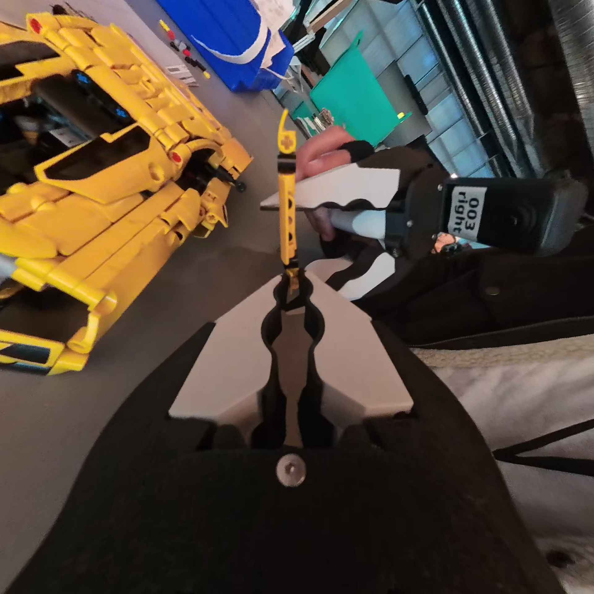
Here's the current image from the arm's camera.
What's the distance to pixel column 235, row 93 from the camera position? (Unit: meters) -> 0.429 m
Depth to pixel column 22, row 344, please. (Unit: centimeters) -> 8.0 cm
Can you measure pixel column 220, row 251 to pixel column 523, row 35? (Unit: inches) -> 236.0 in
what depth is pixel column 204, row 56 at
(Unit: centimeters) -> 39.8 cm
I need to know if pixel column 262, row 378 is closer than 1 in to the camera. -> No
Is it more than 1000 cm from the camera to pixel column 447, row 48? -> No
